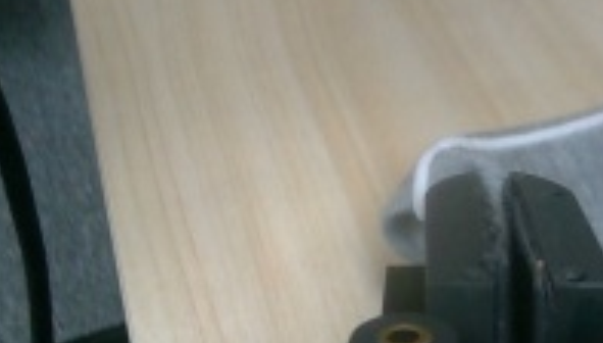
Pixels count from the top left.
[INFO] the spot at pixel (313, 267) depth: 0.126m.
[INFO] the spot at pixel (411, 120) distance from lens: 0.140m.
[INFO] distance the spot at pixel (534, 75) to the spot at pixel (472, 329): 0.080m.
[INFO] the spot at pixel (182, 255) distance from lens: 0.134m.
